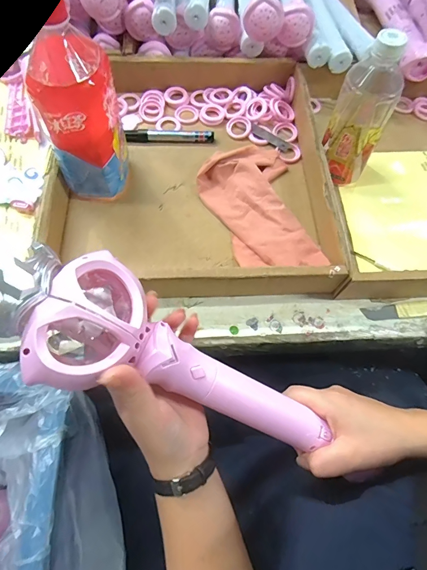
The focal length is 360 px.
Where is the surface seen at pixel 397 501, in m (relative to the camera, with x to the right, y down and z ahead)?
(0.130, 0.153, 0.252)

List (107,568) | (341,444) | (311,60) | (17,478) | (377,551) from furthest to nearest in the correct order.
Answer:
1. (311,60)
2. (107,568)
3. (17,478)
4. (341,444)
5. (377,551)

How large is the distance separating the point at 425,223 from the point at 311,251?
0.174 metres

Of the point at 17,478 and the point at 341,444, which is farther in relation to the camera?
the point at 17,478

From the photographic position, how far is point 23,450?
34.3 centimetres

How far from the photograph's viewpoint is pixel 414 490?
0.262 m

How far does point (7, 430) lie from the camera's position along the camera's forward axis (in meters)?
0.351

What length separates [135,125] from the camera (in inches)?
21.38

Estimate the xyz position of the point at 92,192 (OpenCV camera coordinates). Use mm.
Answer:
(-159, -121, 468)

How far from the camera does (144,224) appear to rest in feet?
1.559

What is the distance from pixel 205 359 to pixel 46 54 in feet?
1.205

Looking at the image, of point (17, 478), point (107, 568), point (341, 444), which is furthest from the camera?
point (107, 568)

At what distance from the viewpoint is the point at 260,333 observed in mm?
421

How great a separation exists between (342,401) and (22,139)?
0.496m

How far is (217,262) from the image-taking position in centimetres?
45.9

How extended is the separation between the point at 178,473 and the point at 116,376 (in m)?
0.103

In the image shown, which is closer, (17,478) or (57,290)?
(57,290)

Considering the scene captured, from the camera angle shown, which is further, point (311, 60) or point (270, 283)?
point (311, 60)

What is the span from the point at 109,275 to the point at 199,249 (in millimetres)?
219

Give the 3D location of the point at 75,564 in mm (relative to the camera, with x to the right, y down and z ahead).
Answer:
(-148, 299, 382)

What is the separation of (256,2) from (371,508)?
1.898 feet

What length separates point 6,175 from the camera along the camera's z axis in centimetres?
44.8

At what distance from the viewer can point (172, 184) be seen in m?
0.498
